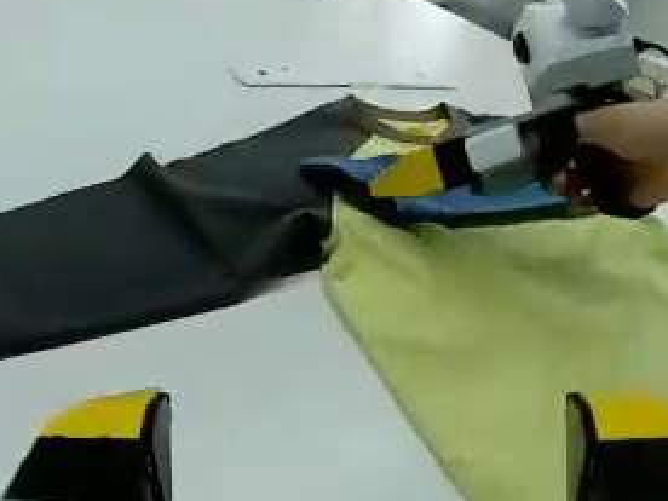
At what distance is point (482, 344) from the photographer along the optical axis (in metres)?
0.26

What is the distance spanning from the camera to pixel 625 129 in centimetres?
25.8

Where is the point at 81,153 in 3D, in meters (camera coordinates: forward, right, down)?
(0.322, -0.178, -0.062)

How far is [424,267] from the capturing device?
0.30 meters

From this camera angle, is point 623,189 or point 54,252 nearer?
point 54,252

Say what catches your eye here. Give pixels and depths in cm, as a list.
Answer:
- shirt (584, 318): 28.9 cm

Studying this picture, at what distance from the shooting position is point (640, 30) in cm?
409.2

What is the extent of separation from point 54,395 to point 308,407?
0.353 ft

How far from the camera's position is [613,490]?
2.89 inches

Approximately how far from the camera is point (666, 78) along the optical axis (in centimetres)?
192.3

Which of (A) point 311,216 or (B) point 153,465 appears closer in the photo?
(B) point 153,465

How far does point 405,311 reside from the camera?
0.880ft

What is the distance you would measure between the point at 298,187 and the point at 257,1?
0.61m

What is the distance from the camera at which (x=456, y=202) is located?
0.33m

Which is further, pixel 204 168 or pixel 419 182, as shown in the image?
pixel 204 168

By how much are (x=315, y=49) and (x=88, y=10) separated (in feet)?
1.08

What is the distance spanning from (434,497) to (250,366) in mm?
97

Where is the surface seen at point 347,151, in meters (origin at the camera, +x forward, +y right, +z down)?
(0.400, 0.010, -0.079)
